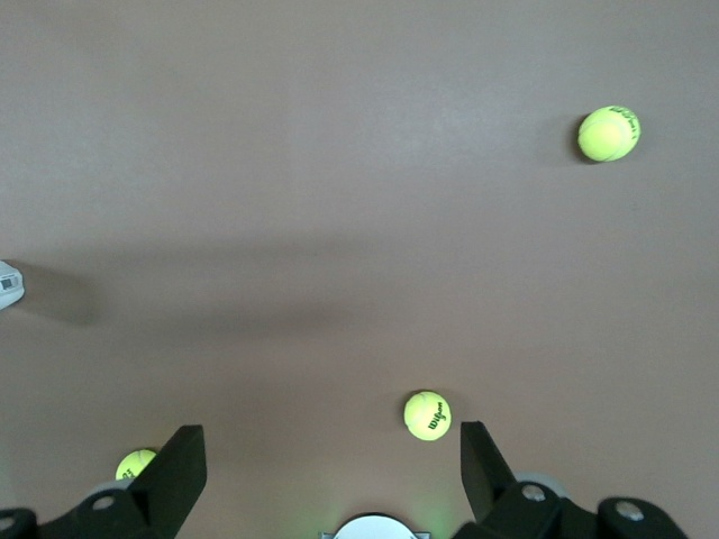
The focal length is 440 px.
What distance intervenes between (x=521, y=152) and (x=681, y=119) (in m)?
0.209

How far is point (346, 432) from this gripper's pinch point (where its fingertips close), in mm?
560

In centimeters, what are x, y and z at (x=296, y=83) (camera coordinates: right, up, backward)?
(-8.8, 24.9, -57.5)

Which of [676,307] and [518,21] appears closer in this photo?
[518,21]

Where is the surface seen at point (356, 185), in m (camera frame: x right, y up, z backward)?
(-0.008, 0.118, -0.601)

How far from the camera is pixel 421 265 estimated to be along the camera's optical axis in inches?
24.53

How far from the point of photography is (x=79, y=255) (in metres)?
0.639

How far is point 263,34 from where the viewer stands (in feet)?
1.845

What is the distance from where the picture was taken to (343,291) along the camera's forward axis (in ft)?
2.087

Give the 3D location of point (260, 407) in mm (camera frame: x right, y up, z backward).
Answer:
(-161, -214, -683)

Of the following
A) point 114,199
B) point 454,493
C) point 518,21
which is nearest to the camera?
point 518,21

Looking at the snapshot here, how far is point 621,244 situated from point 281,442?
1.944ft

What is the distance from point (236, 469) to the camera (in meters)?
0.711

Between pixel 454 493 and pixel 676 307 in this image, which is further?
pixel 454 493

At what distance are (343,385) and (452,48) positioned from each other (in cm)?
49.9

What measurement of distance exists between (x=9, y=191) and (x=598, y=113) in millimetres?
809

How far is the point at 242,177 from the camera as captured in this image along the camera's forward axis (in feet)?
1.985

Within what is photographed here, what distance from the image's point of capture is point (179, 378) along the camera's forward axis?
678mm

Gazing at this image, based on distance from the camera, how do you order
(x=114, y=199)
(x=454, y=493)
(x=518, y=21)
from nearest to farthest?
(x=518, y=21)
(x=114, y=199)
(x=454, y=493)

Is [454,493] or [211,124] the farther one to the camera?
[454,493]

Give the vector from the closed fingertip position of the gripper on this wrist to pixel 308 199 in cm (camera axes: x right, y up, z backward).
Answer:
(-6.5, 16.0, -44.4)

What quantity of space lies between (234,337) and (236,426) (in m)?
0.151

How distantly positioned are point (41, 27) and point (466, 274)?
0.663 meters

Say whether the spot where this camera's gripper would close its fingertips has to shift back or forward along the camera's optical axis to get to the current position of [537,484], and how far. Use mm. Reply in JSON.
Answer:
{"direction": "back", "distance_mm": 58}

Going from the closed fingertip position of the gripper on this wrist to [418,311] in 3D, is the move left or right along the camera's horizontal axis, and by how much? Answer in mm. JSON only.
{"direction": "right", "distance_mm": 93}

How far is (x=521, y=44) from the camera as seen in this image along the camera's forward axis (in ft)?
1.816

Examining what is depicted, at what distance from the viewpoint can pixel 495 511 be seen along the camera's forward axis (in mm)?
102
